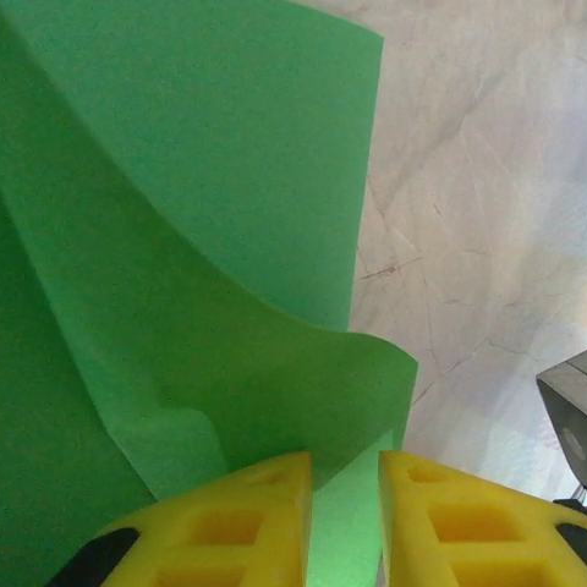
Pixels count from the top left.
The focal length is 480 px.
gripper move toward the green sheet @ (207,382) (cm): 2.4 left / 2.3 up / 0.1 back
